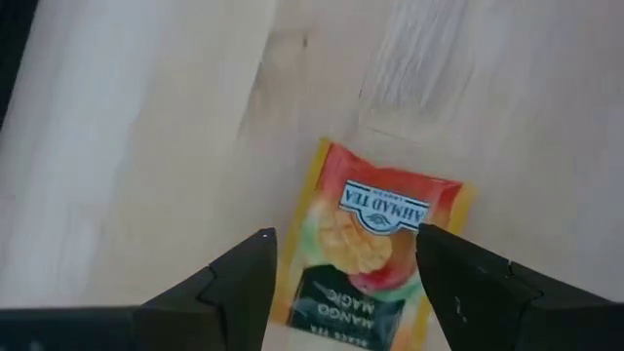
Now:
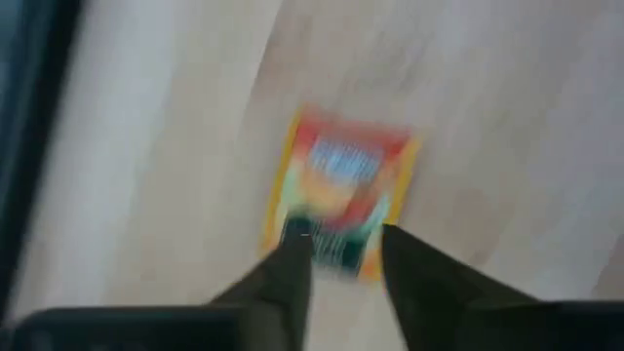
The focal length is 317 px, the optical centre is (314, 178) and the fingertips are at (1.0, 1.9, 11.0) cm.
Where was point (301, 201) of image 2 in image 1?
[322, 256]
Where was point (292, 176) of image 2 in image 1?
[311, 224]
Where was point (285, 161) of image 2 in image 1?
[302, 204]
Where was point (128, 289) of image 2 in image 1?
out of view
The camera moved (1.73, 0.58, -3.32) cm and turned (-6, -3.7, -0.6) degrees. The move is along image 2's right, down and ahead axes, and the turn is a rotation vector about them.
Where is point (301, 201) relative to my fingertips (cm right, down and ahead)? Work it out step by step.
Same point in image 1: (322, 256)
Lens distortion: small
Corrected for the turn = (322, 256) rotated by (6, 3.7, 0.6) degrees = (342, 222)
Parallax in x = 342 - 301 = 41 px
Pixels from centre = 342 - 314 = 28 px
Depth = (focal length * move right - pixels from centre * move ahead) / parallax = (317 * 1.73 - 28 * (-3.32)) / 41 = (548.41 - (-92.96)) / 41 = 641.37 / 41 = 15.6 cm
Right of the camera = (x - centre x) * depth / focal length = (301 - 314) * 15.6 / 317 = -0.6 cm
Down from the camera = (y - centre y) * depth / focal length = (201 - 178) * 15.6 / 317 = 1.1 cm
Offset = (right, down, depth) - fingertips = (-0.6, 1.1, 15.6) - (1.0, 1.9, 11.0) = (-1.6, -0.8, 4.6) cm
Would the fingertips close on that exact spot? no
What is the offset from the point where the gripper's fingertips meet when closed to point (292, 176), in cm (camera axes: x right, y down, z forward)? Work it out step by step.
Same point in image 1: (311, 224)
Lens distortion: small
Corrected for the turn = (311, 224) rotated by (6, 3.7, 0.6) degrees = (331, 191)
Parallax in x = 331 - 292 = 39 px
Pixels from centre = 331 - 314 = 17 px
Depth = (focal length * move right - pixels from centre * move ahead) / parallax = (317 * 1.73 - 17 * (-3.32)) / 39 = (548.41 - (-56.44)) / 39 = 604.85 / 39 = 15.5 cm
Right of the camera = (x - centre x) * depth / focal length = (292 - 314) * 15.5 / 317 = -1.1 cm
Down from the camera = (y - centre y) * depth / focal length = (176 - 178) * 15.5 / 317 = -0.1 cm
Offset = (right, down, depth) - fingertips = (-1.1, -0.1, 15.5) - (1.0, 1.9, 11.0) = (-2.1, -2.0, 4.5) cm
Would the fingertips close on that exact spot? no
